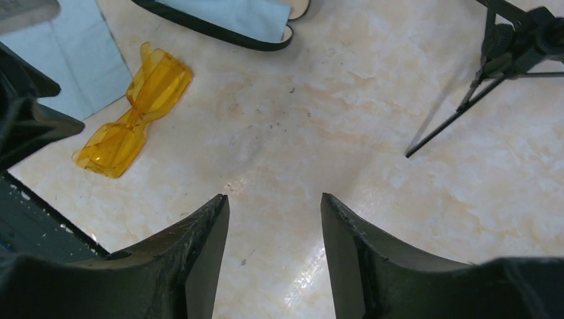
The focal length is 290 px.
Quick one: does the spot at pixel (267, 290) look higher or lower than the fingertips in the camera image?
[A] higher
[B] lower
B

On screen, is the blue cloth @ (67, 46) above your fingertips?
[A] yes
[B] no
A

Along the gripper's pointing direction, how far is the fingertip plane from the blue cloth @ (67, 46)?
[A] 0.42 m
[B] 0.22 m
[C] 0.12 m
B

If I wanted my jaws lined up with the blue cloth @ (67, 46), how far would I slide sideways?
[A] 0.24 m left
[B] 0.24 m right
A

